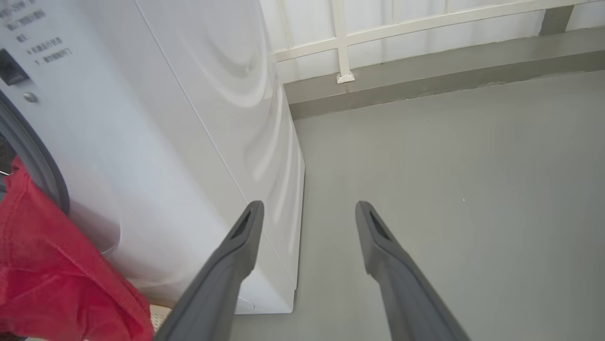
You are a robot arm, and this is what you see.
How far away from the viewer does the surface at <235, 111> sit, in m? 0.284 m
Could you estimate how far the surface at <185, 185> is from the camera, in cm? 19.5 cm
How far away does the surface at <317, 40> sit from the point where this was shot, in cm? 96.8 cm
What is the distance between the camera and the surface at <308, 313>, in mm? 428 mm
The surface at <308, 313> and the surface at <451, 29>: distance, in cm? 122.4 cm
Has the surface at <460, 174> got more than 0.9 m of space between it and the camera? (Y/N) N
